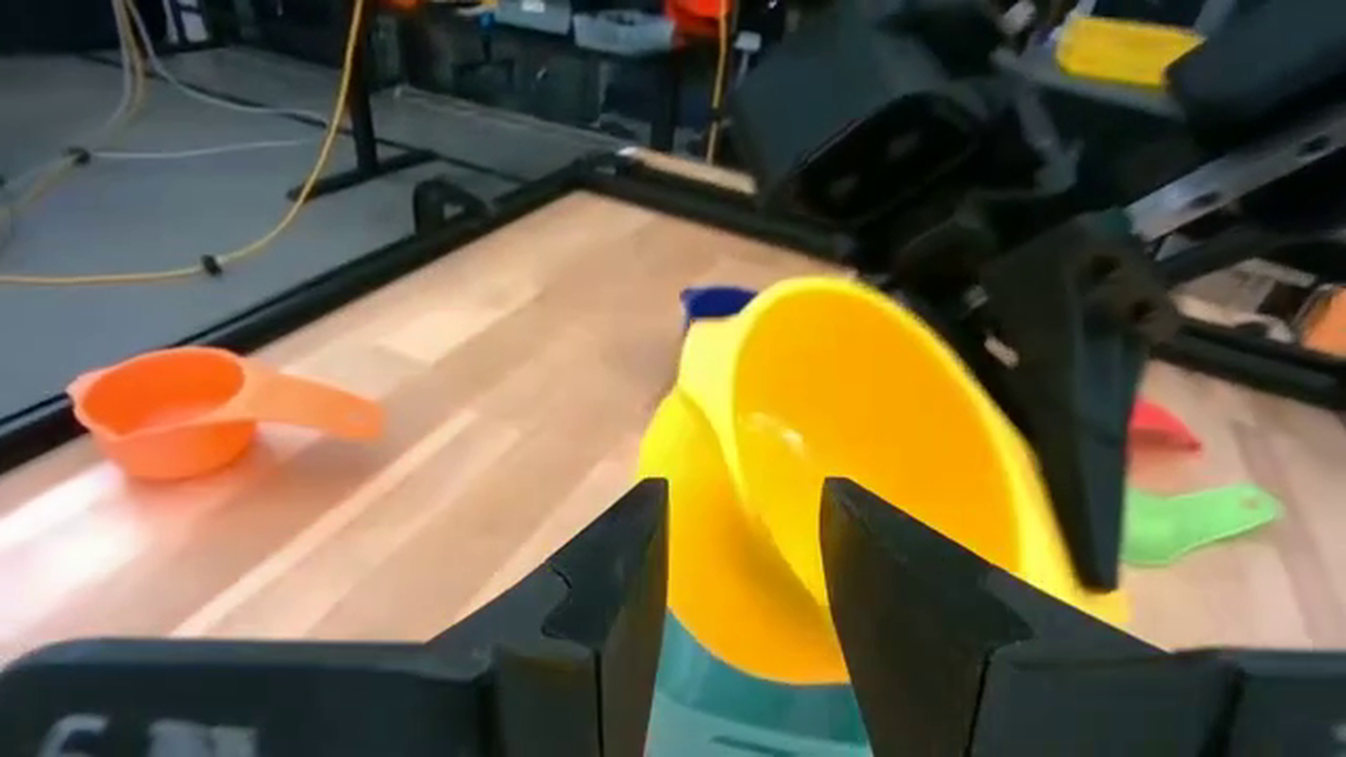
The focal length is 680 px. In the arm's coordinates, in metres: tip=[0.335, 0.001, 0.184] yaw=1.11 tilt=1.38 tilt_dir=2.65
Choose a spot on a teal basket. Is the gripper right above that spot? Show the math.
Teal basket: at (726, 713)
Going straight down, the gripper lands at: (738, 517)
Gap right in the image: about 0.025 m
Gap up in the image: about 0.047 m, after correcting for the viewing angle (in raw pixels, the point is below the landing spot)
Image right, in the arm's axes = (cos(yaw), sin(yaw)) = (cos(1.11), sin(1.11)) = (0.445, 0.896)
Image up, in the arm's axes = (-sin(yaw), cos(yaw)) = (-0.896, 0.445)
Move = gap right * image right + gap up * image up = 0.025 * (0.445, 0.896) + 0.047 * (-0.896, 0.445) = (-0.031, 0.043) m
Goal = tip + move = (0.335, 0.001) + (-0.031, 0.043) = (0.304, 0.044) m
Length of the move = sqrt((-0.031)^2 + 0.043^2) = 0.053 m
Lined up (within 0.02 m)? 0.053 >= 0.02, so no
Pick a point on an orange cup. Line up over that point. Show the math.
Orange cup: at (156, 434)
Going straight down, the gripper lands at: (738, 517)
Gap right in the image: about -0.236 m
Gap up in the image: about 0.176 m
Image right, in the arm's axes = (cos(yaw), sin(yaw)) = (cos(1.11), sin(1.11)) = (0.445, 0.896)
Image up, in the arm's axes = (-sin(yaw), cos(yaw)) = (-0.896, 0.445)
Move = gap right * image right + gap up * image up = -0.236 * (0.445, 0.896) + 0.176 * (-0.896, 0.445) = (-0.263, -0.133) m
Goal = tip + move = (0.335, 0.001) + (-0.263, -0.133) = (0.072, -0.132) m
Length of the move = sqrt((-0.263)^2 + (-0.133)^2) = 0.295 m
Lined up to begin with (within 0.02 m)? 0.295 >= 0.02, so no
